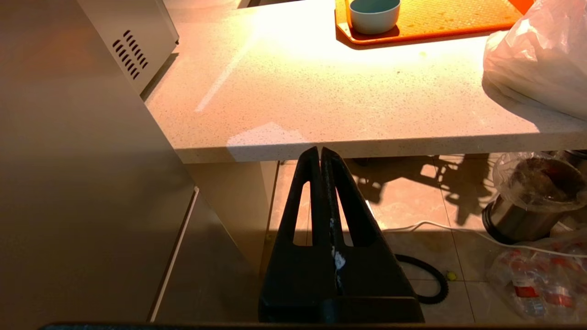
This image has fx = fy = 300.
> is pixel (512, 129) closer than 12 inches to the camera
nope
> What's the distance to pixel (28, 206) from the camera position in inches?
approximately 9.8 inches
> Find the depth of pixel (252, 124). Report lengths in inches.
approximately 21.6 inches
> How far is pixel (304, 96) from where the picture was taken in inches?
approximately 22.7 inches
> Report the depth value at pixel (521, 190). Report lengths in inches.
approximately 37.0 inches
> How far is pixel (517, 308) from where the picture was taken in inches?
approximately 37.1 inches
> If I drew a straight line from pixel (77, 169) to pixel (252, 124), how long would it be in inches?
approximately 11.8 inches
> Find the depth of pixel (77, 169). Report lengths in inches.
approximately 11.6 inches
